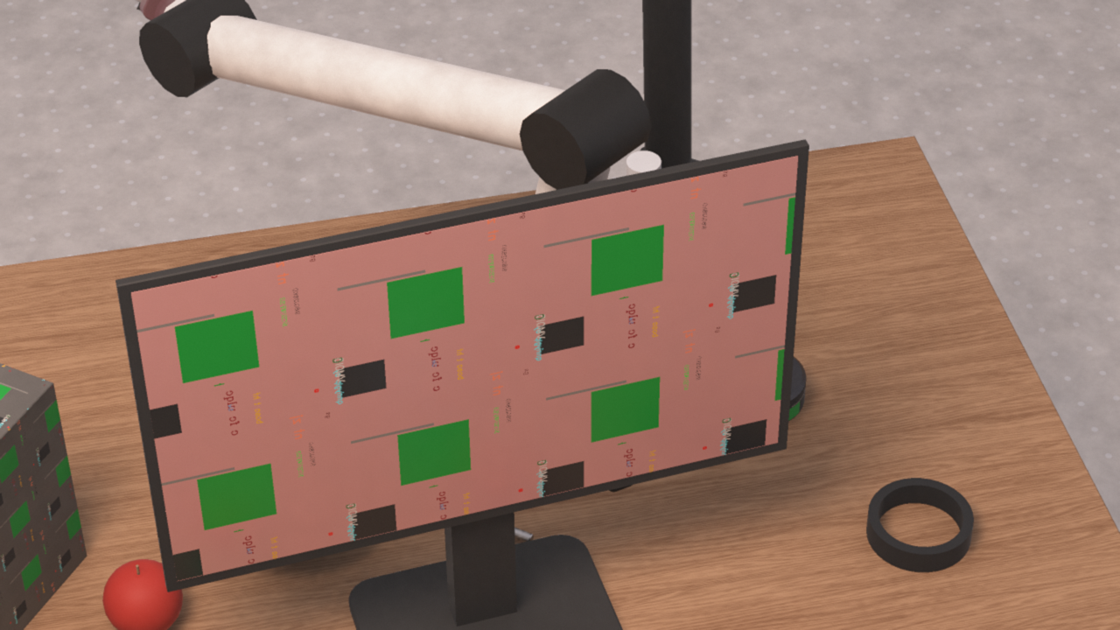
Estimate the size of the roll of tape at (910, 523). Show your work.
Real size ≈ 9.3 cm
Endpoints: (867, 518), (971, 531)
Size in the image = √((971 − 867)² + (531 − 518)²) = 105 px
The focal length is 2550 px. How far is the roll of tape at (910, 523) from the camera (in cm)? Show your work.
Distance from the camera = focal length × real size / size in the image = 2550 × 9.3 / 105 = 225.9 cm
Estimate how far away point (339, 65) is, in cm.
236.6
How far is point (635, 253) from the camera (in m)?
1.975
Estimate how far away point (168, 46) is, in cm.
243.4
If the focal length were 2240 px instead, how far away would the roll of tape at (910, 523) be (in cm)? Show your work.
Distance from the camera = focal length × real size / size in the image = 2240 × 9.3 / 105 = 198.4 cm
